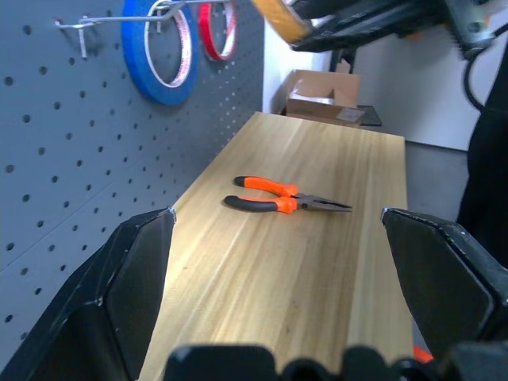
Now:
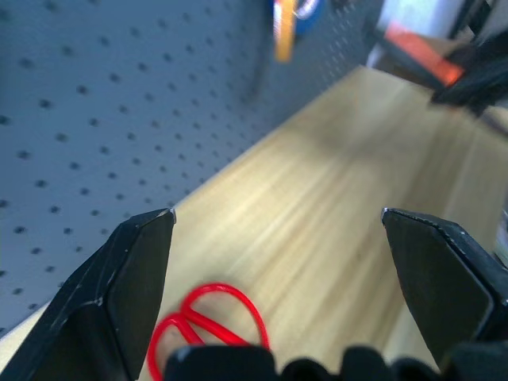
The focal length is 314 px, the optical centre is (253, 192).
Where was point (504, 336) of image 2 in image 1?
on the gripper
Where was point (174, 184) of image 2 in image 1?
hidden
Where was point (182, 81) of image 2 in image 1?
[45, 190]
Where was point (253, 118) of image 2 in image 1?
[151, 197]
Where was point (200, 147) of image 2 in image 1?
[90, 250]
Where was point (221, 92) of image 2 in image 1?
[101, 185]
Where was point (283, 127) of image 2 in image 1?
[190, 192]
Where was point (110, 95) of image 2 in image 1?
out of view
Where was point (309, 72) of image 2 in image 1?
[205, 133]
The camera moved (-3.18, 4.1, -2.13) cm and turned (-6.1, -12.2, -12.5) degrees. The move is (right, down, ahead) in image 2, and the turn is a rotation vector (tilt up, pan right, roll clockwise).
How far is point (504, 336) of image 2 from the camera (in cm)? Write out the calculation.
Same point in image 1: it moves with the camera, so can't triangulate
Depth ~ 6.1 cm
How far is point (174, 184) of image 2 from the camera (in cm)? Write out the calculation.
Same point in image 1: hidden, so can't triangulate
Depth ~ 30.8 cm
